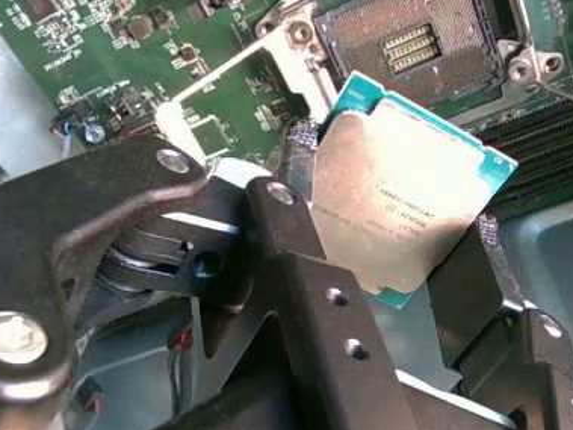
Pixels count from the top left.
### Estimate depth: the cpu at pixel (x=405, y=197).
5.7 inches.

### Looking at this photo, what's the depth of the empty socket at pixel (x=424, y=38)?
8.8 inches.

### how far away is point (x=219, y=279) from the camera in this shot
4.4 inches.

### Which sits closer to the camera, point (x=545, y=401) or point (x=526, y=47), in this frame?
Point (x=545, y=401).

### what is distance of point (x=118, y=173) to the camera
3.9 inches.

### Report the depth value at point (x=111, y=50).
9.5 inches.

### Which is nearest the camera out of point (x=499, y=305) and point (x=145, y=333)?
Point (x=499, y=305).

